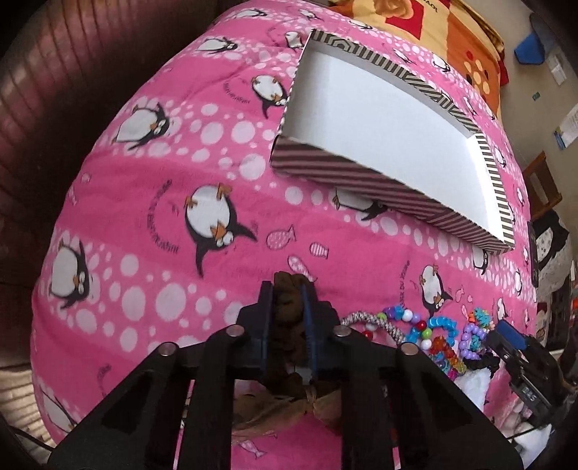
1. Looking at this photo, what's the depth of the striped box at [346, 169] (centimeters)? No need to be exact.
14 cm
2. The pink penguin blanket at [173, 202] further away than pixel [384, 136]?
Nope
3. Of the brown scrunchie at [287, 307] and pixel [224, 124], which has the smaller depth?
The brown scrunchie at [287, 307]
4. If you measured straight from the brown scrunchie at [287, 307] to pixel [224, 124] with a ruler, what would you get (centimeters)? No need to be exact.
14 cm
5. Between pixel [381, 219] and pixel [189, 362], what's closest to the camera?
Pixel [189, 362]
6. distance camera pixel [320, 204]
In centimeters, please. No need to be exact.
16 cm
